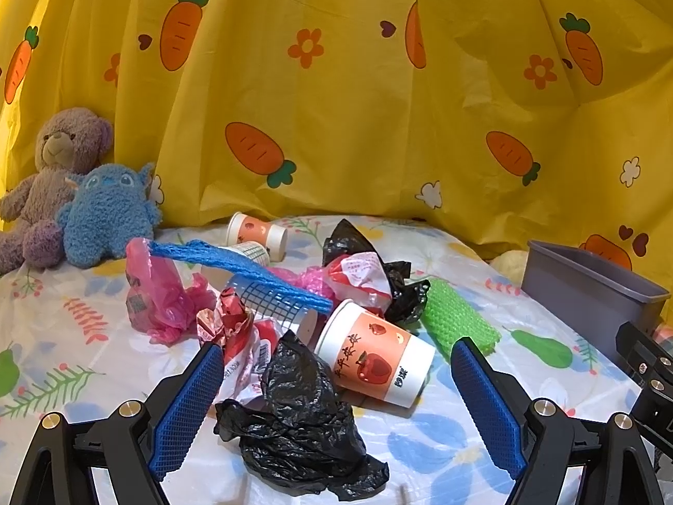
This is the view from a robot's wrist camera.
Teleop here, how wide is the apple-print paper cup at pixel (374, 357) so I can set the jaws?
57 mm
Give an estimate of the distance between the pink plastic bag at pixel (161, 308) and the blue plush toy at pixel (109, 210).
286 mm
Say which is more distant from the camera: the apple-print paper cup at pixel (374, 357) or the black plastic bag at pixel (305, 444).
The apple-print paper cup
